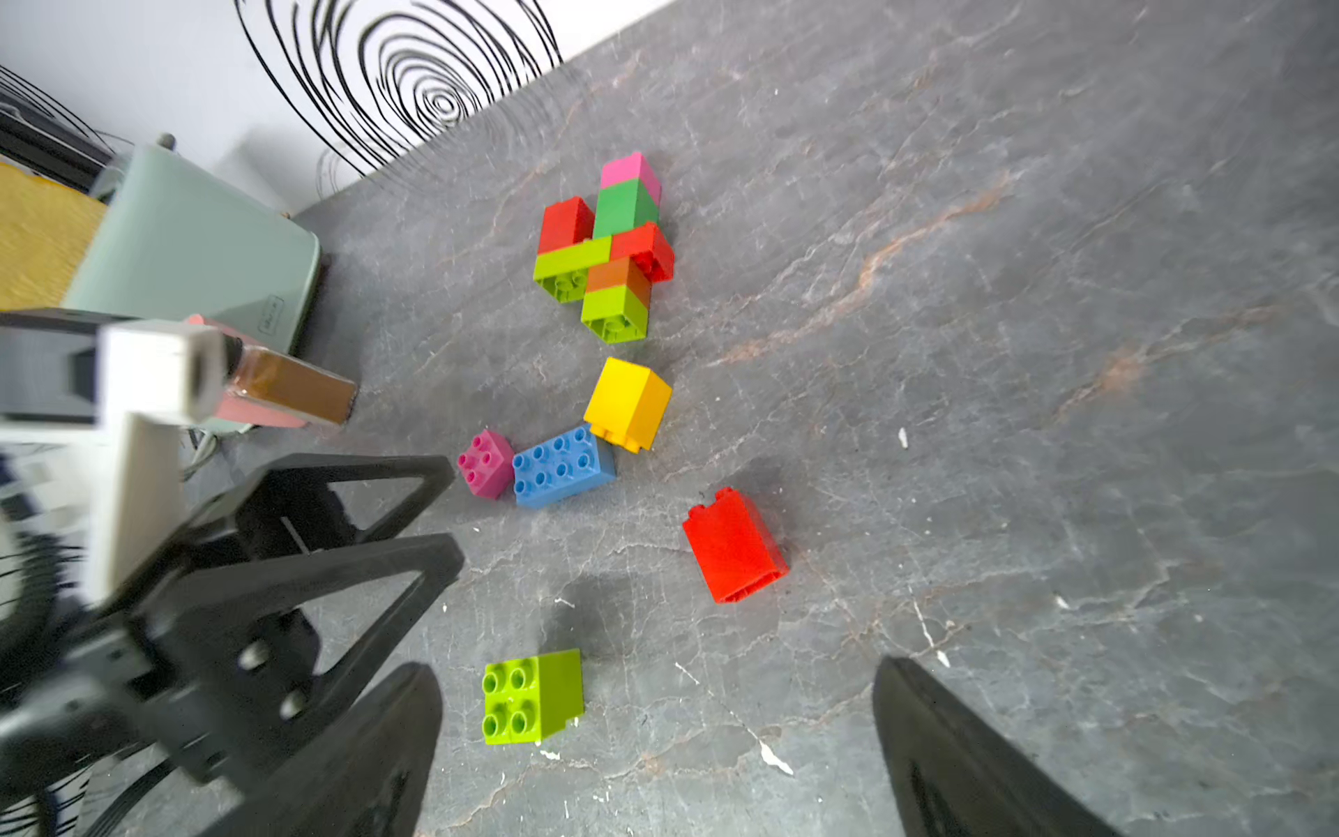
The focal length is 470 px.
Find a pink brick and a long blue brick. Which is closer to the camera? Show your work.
Pink brick: at (630, 167), depth ≈ 32.1 cm
Long blue brick: at (565, 466), depth ≈ 28.7 cm
Depths: 28.7 < 32.1
Closer to the camera: long blue brick
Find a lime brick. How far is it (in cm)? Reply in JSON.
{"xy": [532, 690], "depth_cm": 21.2}
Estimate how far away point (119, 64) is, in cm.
48.8
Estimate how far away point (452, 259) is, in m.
0.439
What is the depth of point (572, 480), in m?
0.284
